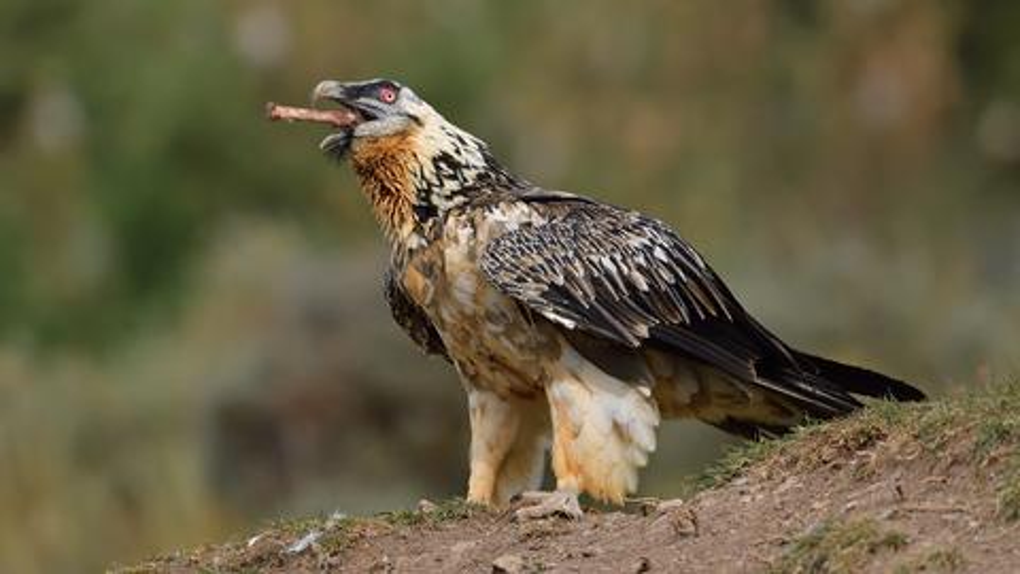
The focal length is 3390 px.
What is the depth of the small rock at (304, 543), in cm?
1395.3
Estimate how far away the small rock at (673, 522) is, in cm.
1335.2
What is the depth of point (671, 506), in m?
13.770
